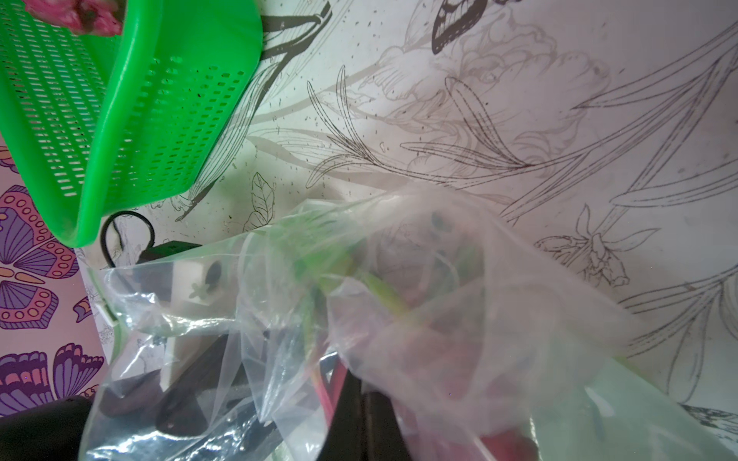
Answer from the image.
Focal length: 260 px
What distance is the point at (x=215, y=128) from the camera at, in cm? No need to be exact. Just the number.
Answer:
22
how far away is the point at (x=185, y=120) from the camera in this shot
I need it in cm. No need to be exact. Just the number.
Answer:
19
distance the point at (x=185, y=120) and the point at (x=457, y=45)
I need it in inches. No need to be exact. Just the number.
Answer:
7
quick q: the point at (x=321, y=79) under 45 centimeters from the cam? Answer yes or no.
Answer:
yes
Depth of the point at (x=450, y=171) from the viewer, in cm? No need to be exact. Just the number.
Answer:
15
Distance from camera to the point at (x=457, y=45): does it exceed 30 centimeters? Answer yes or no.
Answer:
no
